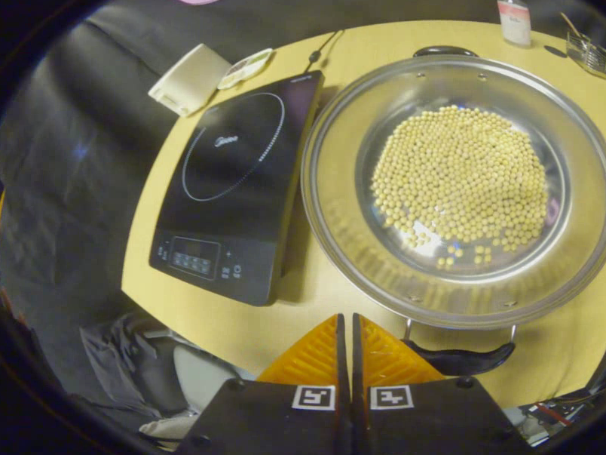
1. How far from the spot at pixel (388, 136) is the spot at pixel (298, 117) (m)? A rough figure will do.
Best guess: 0.11 metres.
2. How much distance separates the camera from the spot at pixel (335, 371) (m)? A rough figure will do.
The camera is 0.08 metres from the spot at pixel (335, 371).
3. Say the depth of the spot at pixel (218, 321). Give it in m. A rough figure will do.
Approximately 0.28 metres.
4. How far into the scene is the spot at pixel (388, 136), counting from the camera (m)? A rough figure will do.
The camera is 0.23 metres from the spot at pixel (388, 136).
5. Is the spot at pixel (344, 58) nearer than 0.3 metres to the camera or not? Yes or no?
no
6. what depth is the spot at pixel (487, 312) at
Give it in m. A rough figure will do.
0.11 metres.
